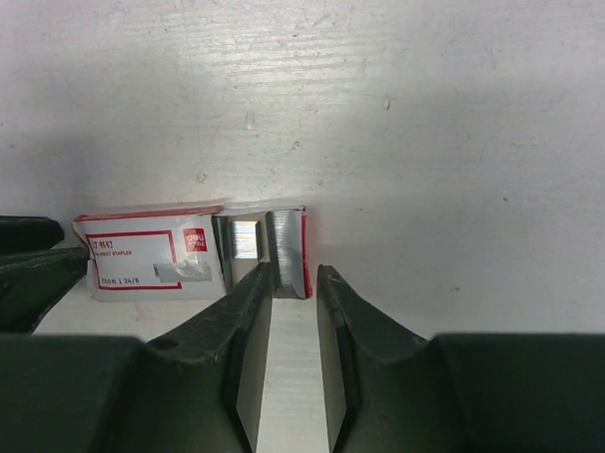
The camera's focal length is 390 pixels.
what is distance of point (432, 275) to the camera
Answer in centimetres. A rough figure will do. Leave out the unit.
16

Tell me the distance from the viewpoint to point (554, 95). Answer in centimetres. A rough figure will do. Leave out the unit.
14

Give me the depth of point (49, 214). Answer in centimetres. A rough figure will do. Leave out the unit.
18

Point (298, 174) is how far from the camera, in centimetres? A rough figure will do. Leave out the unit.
16

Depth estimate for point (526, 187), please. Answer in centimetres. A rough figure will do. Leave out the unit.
15

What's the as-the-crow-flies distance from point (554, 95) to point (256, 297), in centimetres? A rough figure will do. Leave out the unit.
12

